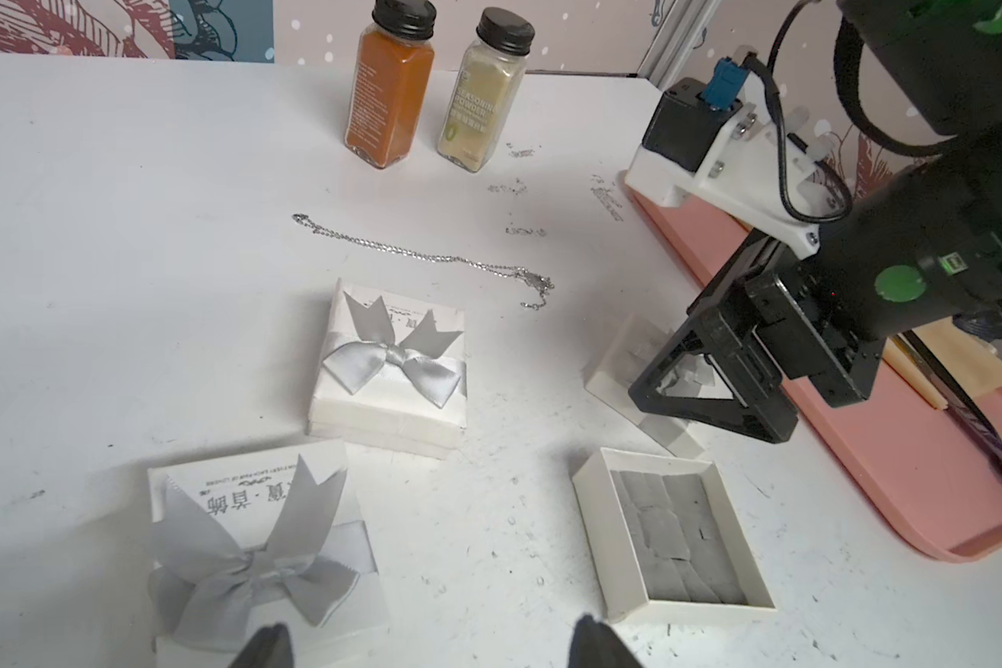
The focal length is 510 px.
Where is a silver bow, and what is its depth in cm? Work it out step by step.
Pixel: (359, 357)
Edges: (352, 340), (461, 372)
Apparent span = sqrt((461 - 352)^2 + (372 - 340)^2) = 114 px
Actual span ≈ 5.6 cm
Distance = focal length * actual span / apparent span = 510 * 5.6 / 114 = 25.1 cm
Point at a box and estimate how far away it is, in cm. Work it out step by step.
Pixel: (612, 550)
Edges: (592, 554), (737, 519)
Apparent span = sqrt((737 - 592)^2 + (554 - 519)^2) = 149 px
Actual span ≈ 7.8 cm
Distance = focal length * actual span / apparent span = 510 * 7.8 / 149 = 26.7 cm
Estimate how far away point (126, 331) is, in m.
0.262
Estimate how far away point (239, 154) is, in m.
0.373
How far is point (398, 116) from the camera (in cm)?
38.0
